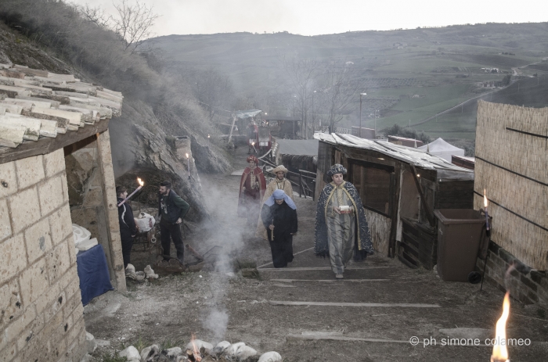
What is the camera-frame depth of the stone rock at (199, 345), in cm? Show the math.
Opposite edges: (186, 344), (213, 349)
Actual size across the view ≈ 27.5 cm
Apparent size = √((213 - 186)² + (349 - 344)²) = 27 px
Focal length ≈ 440 px
Distance from the camera = focal length · actual size / apparent size = 440 · 27.5 / 27 = 448.1 cm
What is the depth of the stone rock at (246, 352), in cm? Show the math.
Opposite edges: (236, 354), (257, 354)
Actual size across the view ≈ 21.2 cm
Apparent size = 257 - 236 = 21 px
Distance from the camera = focal length · actual size / apparent size = 440 · 21.2 / 21 = 444.2 cm
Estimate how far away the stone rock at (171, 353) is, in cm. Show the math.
Opposite edges: (162, 353), (181, 348)
Actual size across the view ≈ 19.3 cm
Apparent size = √((181 - 162)² + (353 - 348)²) = 20 px
Distance from the camera = focal length · actual size / apparent size = 440 · 19.3 / 20 = 424.6 cm
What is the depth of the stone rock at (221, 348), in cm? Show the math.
Opposite edges: (227, 341), (215, 354)
Actual size across the view ≈ 18.4 cm
Apparent size = √((227 - 215)² + (354 - 341)²) = 18 px
Distance from the camera = focal length · actual size / apparent size = 440 · 18.4 / 18 = 449.8 cm
